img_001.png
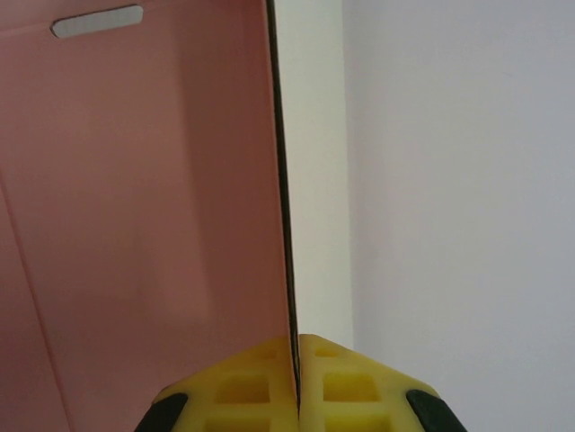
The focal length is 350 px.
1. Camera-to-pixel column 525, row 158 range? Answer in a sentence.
It's roughly 16.1 in from the lens.
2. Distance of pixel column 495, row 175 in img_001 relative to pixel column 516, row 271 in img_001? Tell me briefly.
About 4.9 in apart.
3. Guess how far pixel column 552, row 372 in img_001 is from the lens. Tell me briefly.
Close to 17.1 in.
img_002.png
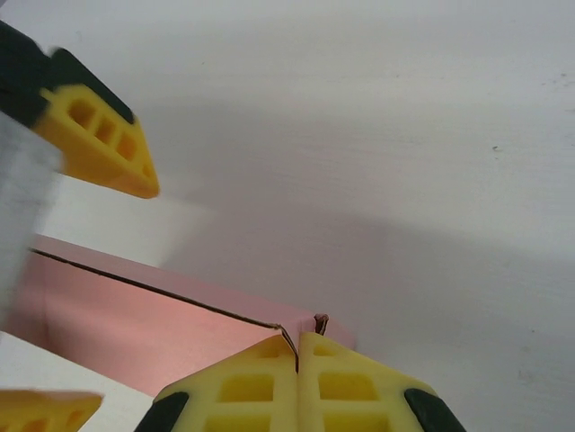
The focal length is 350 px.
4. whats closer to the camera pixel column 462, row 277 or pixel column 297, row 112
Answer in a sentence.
Pixel column 462, row 277 is nearer the lens.
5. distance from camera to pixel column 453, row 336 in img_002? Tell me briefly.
7.4 in, roughly.
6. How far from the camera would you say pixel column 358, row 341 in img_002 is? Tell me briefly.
Depth: 7.8 in.
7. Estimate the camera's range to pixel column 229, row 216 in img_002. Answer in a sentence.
The depth is 10.2 in.
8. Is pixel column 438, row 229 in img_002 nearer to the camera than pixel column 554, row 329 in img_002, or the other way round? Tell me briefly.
Should be pixel column 554, row 329 in img_002.
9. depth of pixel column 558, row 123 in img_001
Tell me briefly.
Around 15.3 in.
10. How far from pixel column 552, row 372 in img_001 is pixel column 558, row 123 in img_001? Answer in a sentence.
It's about 11.9 in.
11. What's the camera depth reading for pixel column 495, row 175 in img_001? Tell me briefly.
Roughly 16.8 in.
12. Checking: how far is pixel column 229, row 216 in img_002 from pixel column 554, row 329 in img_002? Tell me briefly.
8.1 in
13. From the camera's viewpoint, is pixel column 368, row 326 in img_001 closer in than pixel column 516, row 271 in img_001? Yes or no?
No
